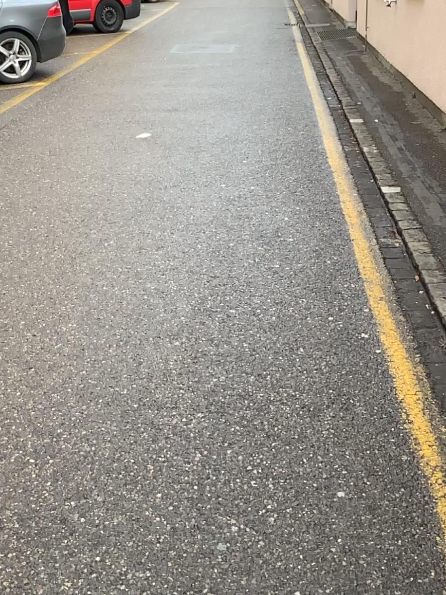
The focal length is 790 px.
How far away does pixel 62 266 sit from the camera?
4111mm

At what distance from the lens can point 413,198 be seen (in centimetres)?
494

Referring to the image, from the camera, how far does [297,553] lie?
2.20 metres

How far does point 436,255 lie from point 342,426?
1.66 metres

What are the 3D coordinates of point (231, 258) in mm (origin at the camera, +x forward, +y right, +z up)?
(4187, 42, 206)

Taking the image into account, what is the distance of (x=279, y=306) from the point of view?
365 cm

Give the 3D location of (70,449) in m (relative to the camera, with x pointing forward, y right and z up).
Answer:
(2.64, -0.50, -0.49)

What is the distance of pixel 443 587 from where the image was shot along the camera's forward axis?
2.08 metres

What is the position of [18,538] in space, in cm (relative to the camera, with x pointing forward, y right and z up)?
(225, -57, -66)

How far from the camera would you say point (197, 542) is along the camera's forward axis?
2.24 m

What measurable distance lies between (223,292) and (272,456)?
1.32 metres

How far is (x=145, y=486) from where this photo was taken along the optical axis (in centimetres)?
246

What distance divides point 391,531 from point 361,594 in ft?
0.86

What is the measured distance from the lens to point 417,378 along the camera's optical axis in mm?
3048

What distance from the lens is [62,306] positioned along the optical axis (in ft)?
12.0
